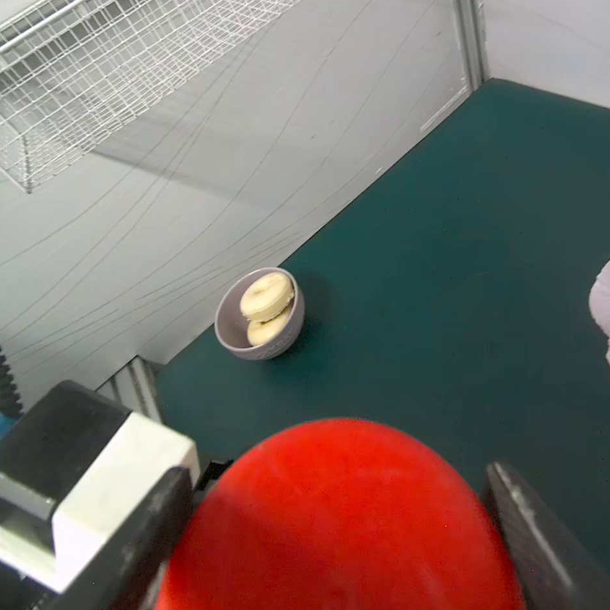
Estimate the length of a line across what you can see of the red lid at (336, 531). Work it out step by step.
Real size ≈ 5.8 cm
Edge pixels: (185, 531), (496, 531)
Size in pixels = 496 - 185 = 311 px
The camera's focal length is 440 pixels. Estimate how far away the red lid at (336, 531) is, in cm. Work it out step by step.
Depth = focal length * real size / size in pixels = 440 * 5.8 / 311 = 8.2 cm
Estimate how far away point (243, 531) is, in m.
0.08
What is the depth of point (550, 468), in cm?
38.8
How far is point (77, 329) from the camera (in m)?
0.60
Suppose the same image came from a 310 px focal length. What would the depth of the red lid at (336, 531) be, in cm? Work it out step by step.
Depth = focal length * real size / size in pixels = 310 * 5.8 / 311 = 5.8 cm
